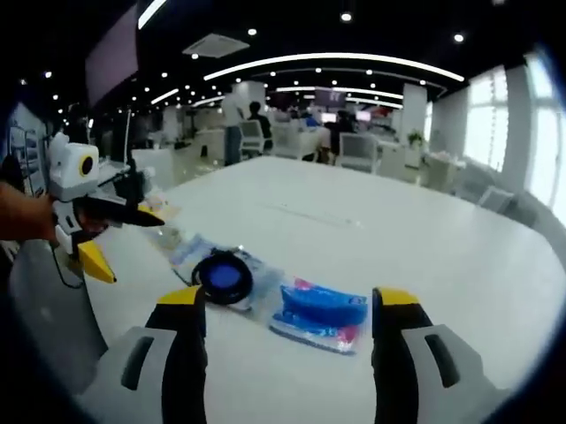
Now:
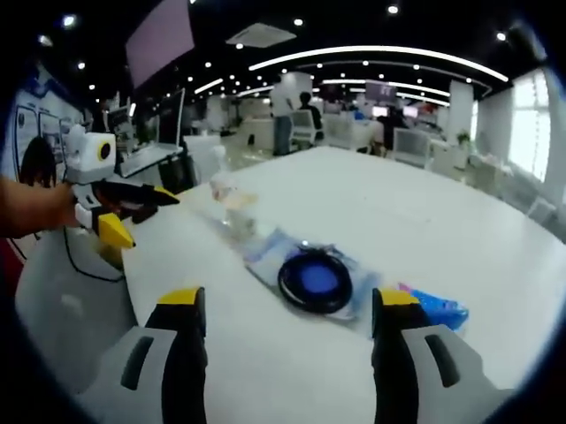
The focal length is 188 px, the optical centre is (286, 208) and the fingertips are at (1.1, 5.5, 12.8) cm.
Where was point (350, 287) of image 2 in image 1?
[251, 283]
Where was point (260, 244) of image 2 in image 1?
[183, 249]
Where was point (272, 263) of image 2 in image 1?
[190, 265]
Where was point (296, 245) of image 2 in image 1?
[210, 248]
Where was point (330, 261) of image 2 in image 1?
[236, 261]
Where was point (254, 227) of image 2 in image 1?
[179, 235]
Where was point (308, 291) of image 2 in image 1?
[216, 286]
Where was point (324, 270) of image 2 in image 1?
[230, 269]
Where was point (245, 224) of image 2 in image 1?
[171, 233]
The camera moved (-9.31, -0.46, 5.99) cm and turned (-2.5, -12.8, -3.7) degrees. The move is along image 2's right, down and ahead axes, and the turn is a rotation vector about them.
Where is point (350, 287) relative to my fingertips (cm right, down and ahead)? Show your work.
In image 1: (251, 283)
Lens distortion: too large to triangulate
Depth ≈ 24.2 cm
Right of the camera ≈ 9.1 cm
Down from the camera ≈ 11.3 cm
From the fingertips = (right, down, depth) - fingertips = (9.1, 11.3, 24.2) - (1.1, 5.5, 12.8) = (8.0, 5.8, 11.4) cm
Between the fingers? no
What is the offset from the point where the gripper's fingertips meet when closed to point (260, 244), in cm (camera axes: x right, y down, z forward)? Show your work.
In image 1: (183, 249)
Lens distortion: too large to triangulate
Depth ≈ 33.7 cm
Right of the camera = (x - centre x) × depth / focal length = (260 - 286) × 33.7 / 188 = -4.7 cm
Down from the camera = (y - centre y) × depth / focal length = (244 - 208) × 33.7 / 188 = 6.5 cm
From the fingertips = (right, down, depth) - fingertips = (-4.7, 6.5, 33.7) - (1.1, 5.5, 12.8) = (-5.8, 1.0, 20.9) cm
Between the fingers? no
